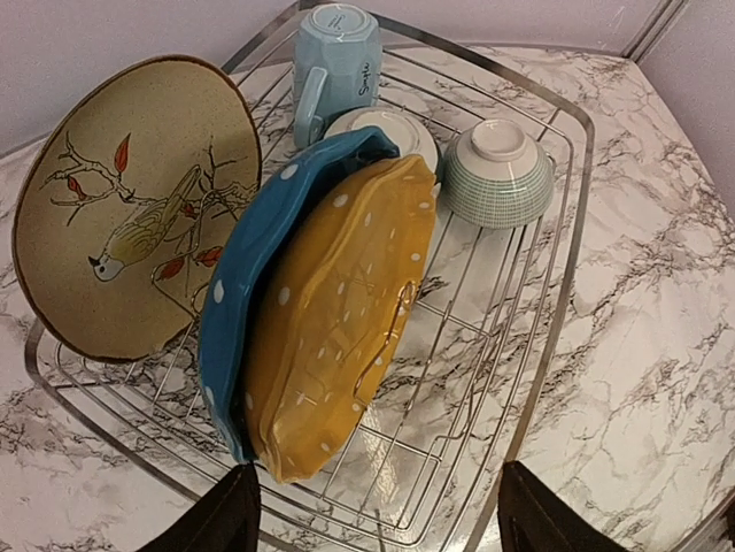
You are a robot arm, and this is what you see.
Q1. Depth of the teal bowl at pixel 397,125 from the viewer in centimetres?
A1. 28.6 cm.

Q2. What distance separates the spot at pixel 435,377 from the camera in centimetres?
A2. 31.9 cm.

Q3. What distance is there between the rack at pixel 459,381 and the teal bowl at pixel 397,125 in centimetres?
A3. 21.6 cm.

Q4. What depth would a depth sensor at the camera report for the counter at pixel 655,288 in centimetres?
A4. 37.9 cm.

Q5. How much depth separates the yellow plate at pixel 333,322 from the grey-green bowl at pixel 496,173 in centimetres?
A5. 13.9 cm.

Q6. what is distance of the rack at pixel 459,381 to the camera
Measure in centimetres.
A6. 32.0 cm.

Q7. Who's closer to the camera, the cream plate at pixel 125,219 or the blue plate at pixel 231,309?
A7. The blue plate.

